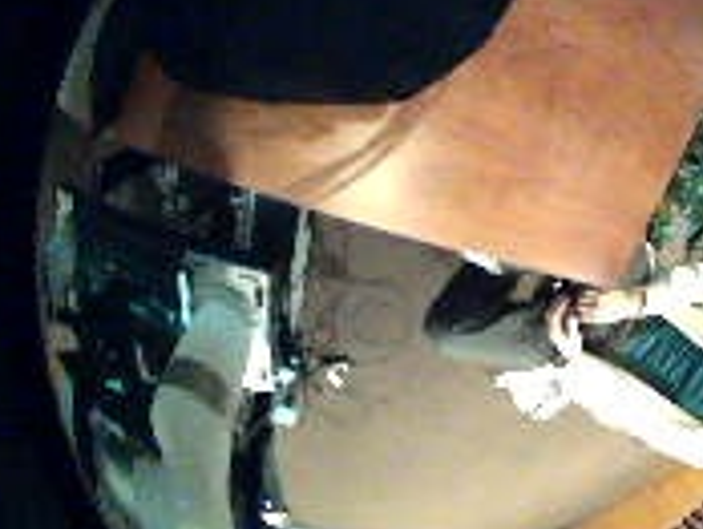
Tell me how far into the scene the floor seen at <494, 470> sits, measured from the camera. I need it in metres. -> 1.859 metres
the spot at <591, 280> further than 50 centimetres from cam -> no
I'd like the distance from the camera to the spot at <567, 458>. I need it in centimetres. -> 187.0 centimetres
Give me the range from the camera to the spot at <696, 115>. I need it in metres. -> 0.198 metres
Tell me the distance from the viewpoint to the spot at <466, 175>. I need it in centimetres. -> 30.2 centimetres
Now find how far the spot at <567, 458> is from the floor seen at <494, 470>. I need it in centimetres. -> 71.2 centimetres
